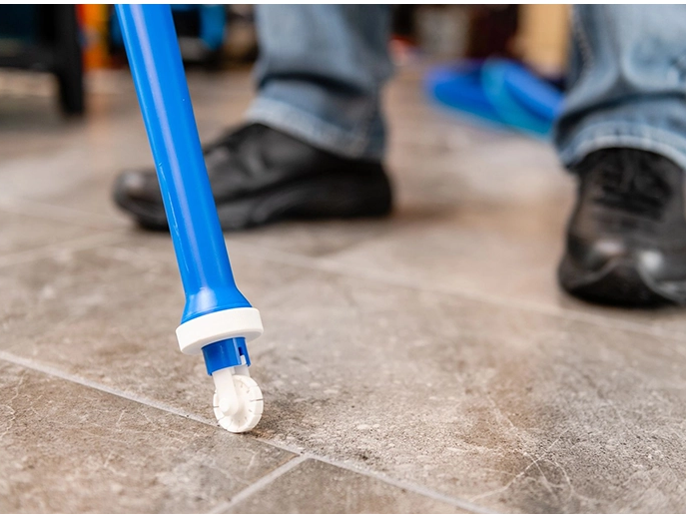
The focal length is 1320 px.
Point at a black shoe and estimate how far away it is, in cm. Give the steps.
Location: (268, 184)
Edge pixels: (116, 188), (387, 180)
Span in the image = sqrt((387 - 116)**2 + (188 - 180)**2) = 271 px
Real span ~ 27.8 cm
Distance = focal length * real span / span in the image = 1320 * 27.8 / 271 = 135.4 cm
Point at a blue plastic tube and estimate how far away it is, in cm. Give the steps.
Location: (182, 172)
Edge pixels: (137, 4), (227, 366)
Span in the image = sqrt((227 - 137)**2 + (366 - 4)**2) = 373 px
Real span ~ 24.8 cm
Distance = focal length * real span / span in the image = 1320 * 24.8 / 373 = 87.8 cm
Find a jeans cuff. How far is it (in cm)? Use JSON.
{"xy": [631, 140], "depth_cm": 118.7}
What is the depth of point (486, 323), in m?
1.073
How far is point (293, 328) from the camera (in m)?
1.048
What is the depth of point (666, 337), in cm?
105.9
